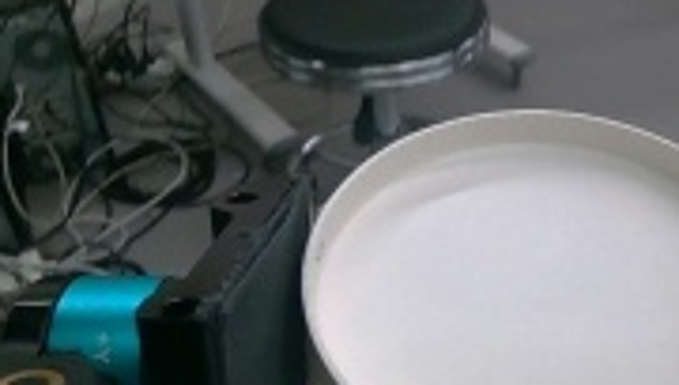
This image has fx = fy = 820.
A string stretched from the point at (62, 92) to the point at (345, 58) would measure 0.7 m.
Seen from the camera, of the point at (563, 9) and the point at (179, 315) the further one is the point at (563, 9).
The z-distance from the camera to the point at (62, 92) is 1.5 m.
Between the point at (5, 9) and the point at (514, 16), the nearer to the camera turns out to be the point at (5, 9).
